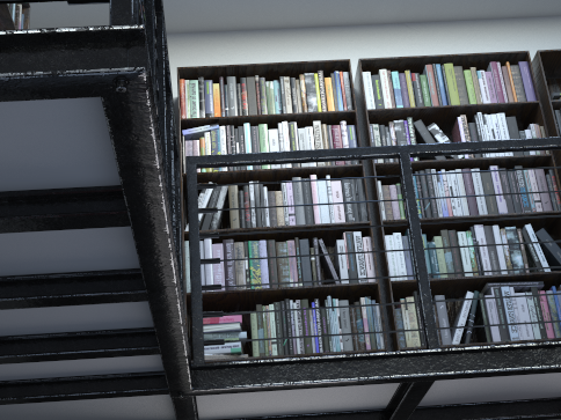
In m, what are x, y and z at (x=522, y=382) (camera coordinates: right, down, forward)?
(0.98, 0.69, 4.33)

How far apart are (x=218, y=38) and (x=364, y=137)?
0.99 m

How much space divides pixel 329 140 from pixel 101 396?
69.1 inches

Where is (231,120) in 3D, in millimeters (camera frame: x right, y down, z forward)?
(-236, -427, 4910)

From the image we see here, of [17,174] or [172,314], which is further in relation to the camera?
[172,314]

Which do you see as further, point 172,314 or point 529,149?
point 529,149

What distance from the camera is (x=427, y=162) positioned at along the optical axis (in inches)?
190

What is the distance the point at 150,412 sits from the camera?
14.2 feet

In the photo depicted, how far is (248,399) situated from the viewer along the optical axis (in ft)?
13.9

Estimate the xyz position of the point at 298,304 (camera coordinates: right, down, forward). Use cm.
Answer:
(8, 41, 458)

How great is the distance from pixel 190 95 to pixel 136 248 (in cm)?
263

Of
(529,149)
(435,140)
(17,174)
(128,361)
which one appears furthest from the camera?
(435,140)

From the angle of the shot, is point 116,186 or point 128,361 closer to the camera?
point 116,186

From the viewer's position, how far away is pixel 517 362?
3829mm

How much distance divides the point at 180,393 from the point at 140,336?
0.54m

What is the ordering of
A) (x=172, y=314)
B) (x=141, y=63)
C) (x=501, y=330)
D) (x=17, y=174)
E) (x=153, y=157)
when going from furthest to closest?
(x=501, y=330), (x=172, y=314), (x=17, y=174), (x=153, y=157), (x=141, y=63)

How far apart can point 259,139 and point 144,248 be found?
253cm

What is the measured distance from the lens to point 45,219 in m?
2.23

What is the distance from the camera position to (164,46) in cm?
301

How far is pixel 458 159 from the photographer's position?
15.9 ft

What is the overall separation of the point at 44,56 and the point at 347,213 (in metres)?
3.14

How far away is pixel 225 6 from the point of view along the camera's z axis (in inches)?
204

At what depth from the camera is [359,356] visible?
3.78 m
